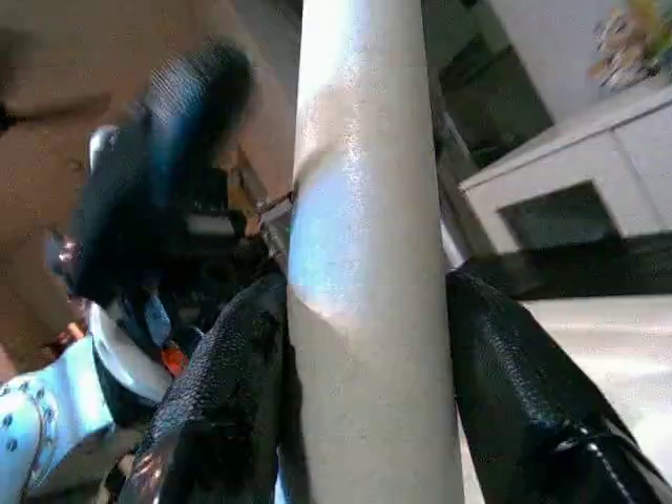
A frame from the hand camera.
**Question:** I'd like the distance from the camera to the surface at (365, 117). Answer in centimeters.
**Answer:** 10.2 centimeters

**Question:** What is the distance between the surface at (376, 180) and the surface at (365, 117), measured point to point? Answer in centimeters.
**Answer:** 1.7 centimeters

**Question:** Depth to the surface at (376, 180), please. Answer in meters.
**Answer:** 0.098 meters

